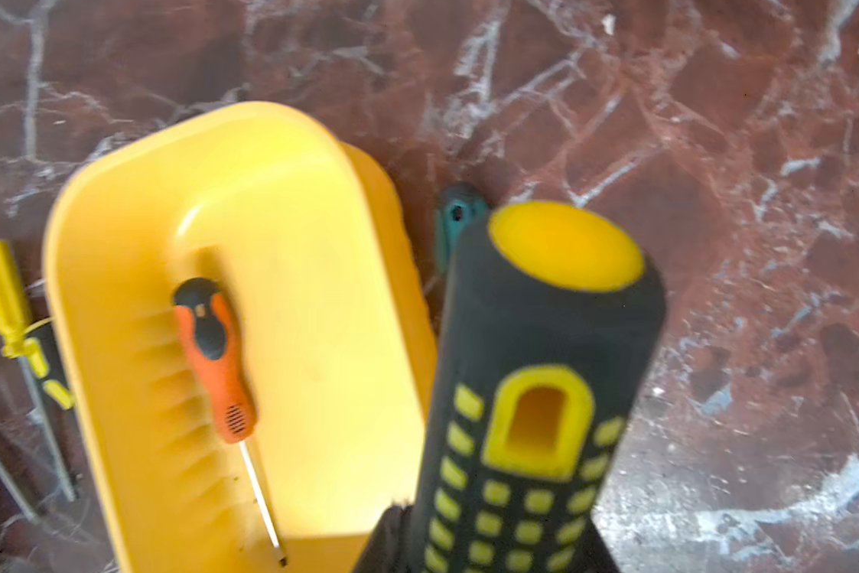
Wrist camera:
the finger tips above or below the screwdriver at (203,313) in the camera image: Below.
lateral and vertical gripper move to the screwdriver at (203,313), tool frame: Left 14.3 cm, down 6.6 cm.
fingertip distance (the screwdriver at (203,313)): 22.1 cm.
